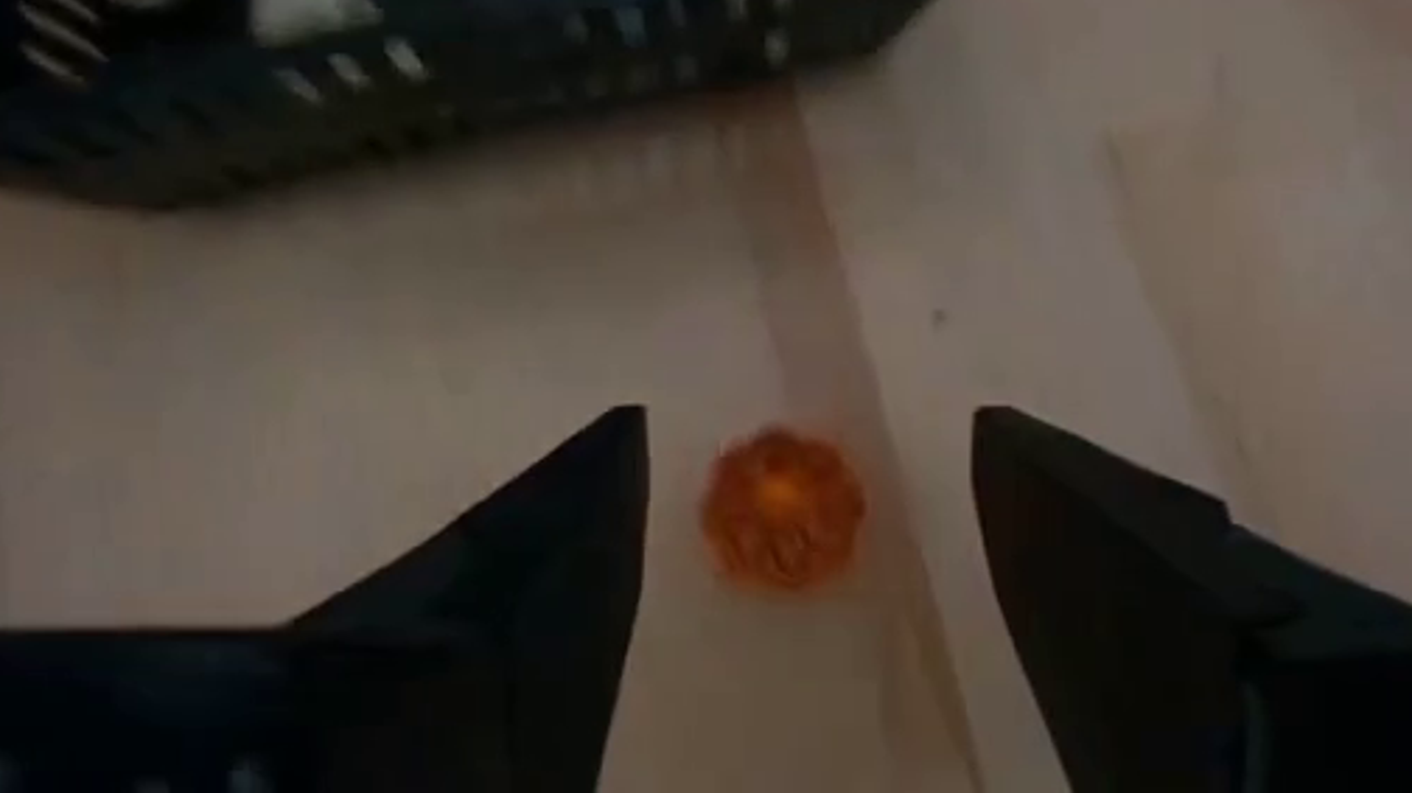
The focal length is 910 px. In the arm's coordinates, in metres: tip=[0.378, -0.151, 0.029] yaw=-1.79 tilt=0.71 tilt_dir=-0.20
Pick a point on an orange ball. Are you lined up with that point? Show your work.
Orange ball: at (783, 514)
Going straight down, the gripper lands at: (820, 490)
Error right in the picture ≈ -0.006 m
Error up in the picture ≈ -0.004 m
Picture right, in the arm's axes = (cos(yaw), sin(yaw)) = (cos(-1.79), sin(-1.79)) = (-0.217, -0.976)
Picture up, in the arm's axes = (-sin(yaw), cos(yaw)) = (0.976, -0.217)
Move = error right × picture right + error up × picture up = -0.006 × (-0.217, -0.976) + (-0.004) × (0.976, -0.217) = (-0.003, 0.007) m
Goal = tip + move = (0.378, -0.151) + (-0.003, 0.007) = (0.375, -0.144) m
Distance to move = √((-0.003)² + 0.007²) = 0.008 m
Lined up (within 0.02 m)? 0.008 < 0.02, so yes
